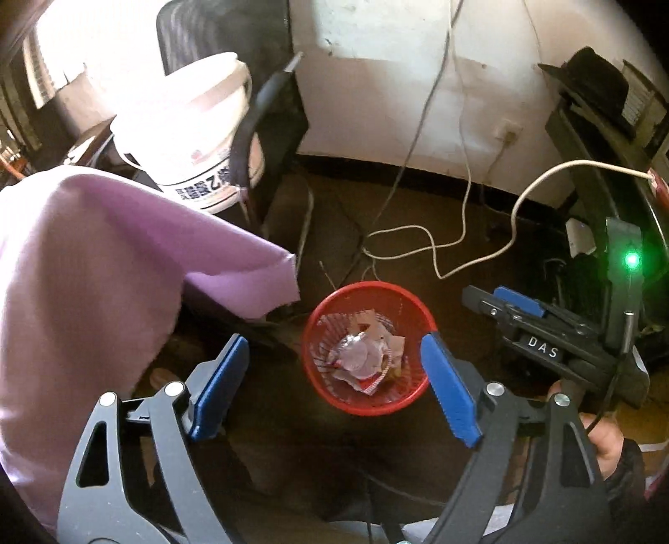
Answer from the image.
Query: How far away from the viewer does the white bucket at (x=197, y=130) sit? Roughly is fine.
Result: 12 inches
Query: how far apart the white bucket at (x=197, y=130) and the point at (x=377, y=480)
Roughly is fine.
Result: 38 inches
Query: Of the point at (x=174, y=187) and the point at (x=236, y=150), which is a longer way from the camera?
Result: the point at (x=174, y=187)
Query: how far away is the point at (x=506, y=427) from the camera in this shot
Roughly is fine.
Result: 2 inches
Query: From the camera, how far is the point at (x=377, y=480)? Roughly is fine.
Result: 23 inches
